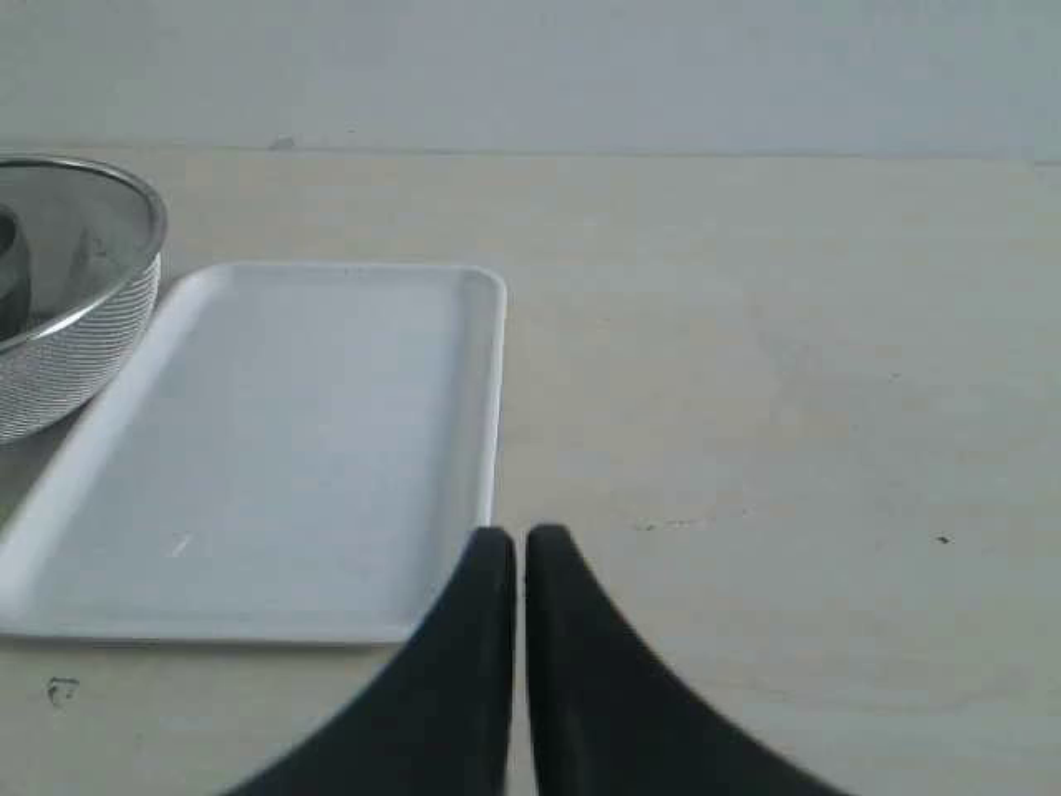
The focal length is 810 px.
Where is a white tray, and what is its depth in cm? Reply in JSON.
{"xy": [284, 440], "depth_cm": 38.2}
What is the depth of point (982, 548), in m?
0.33
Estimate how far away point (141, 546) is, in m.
0.33
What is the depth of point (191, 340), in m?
0.44
